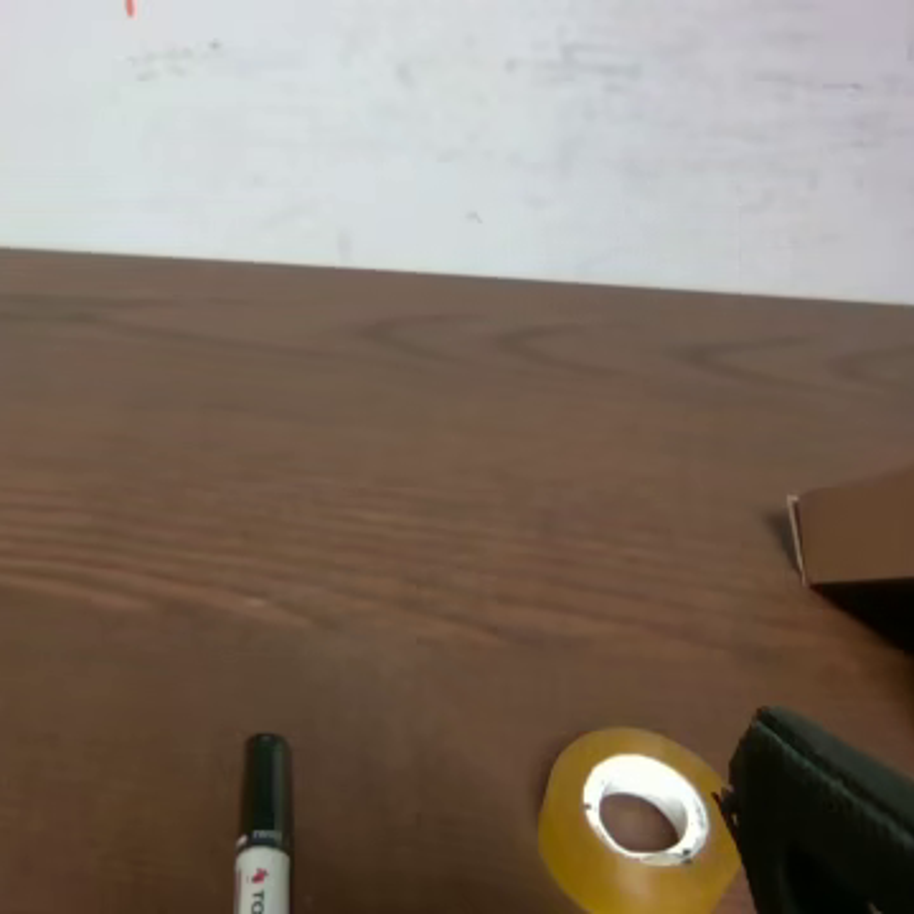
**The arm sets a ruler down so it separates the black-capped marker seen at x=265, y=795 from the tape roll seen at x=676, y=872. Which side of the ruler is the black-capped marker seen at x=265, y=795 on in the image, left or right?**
Left

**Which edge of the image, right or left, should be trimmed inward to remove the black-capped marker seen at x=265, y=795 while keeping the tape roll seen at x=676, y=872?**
Left

